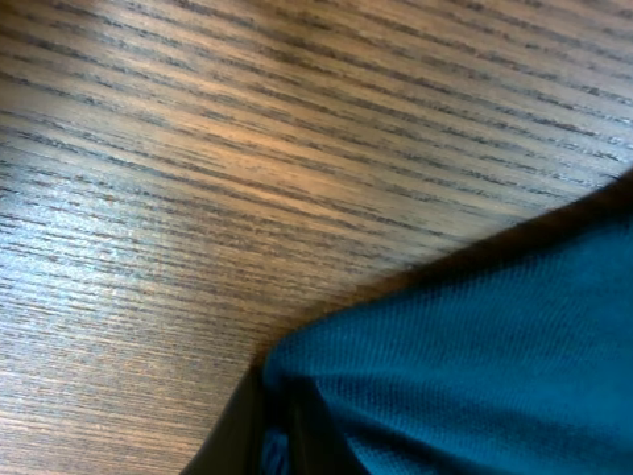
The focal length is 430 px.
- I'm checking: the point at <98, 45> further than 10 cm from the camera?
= No
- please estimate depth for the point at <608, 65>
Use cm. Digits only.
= 7.0
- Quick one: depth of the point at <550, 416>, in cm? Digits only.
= 10.3
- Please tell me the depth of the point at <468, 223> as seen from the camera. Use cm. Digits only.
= 8.1
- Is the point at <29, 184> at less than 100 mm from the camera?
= Yes
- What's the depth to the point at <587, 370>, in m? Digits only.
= 0.096
